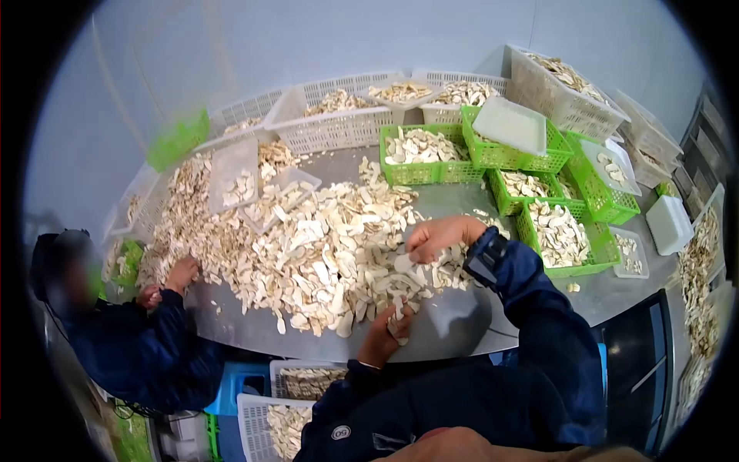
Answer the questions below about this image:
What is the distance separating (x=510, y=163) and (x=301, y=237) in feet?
1.986

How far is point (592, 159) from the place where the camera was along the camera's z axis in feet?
1.555

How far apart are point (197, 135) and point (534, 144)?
52.70 inches

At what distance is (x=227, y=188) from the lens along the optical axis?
2.305 feet

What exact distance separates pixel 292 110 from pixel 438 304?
3.221ft

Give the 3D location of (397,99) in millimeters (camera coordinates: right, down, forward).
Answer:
(52, -438, 714)

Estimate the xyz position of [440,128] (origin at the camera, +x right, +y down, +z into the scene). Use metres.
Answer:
(0.211, -0.362, 0.786)

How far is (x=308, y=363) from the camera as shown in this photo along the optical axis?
923 mm

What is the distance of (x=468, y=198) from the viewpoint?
0.702m

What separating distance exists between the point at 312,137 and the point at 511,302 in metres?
0.852

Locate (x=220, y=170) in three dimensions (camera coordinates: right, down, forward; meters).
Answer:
(-0.619, -0.219, 0.725)

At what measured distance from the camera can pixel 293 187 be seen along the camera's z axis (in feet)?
2.456

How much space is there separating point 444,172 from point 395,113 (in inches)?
10.72

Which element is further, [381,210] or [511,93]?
[511,93]

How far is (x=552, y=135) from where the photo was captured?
2.004 ft

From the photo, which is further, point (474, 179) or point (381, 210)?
point (474, 179)

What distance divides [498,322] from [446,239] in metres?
0.278

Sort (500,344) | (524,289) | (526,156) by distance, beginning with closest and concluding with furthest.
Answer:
(524,289), (500,344), (526,156)

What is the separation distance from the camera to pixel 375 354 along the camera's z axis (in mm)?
449

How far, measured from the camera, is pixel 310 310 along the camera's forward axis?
52.4 cm

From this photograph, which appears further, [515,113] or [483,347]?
[515,113]

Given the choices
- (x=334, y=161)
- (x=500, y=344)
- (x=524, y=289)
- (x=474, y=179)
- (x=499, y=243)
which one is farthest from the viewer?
(x=334, y=161)

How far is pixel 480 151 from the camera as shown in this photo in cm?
59.1
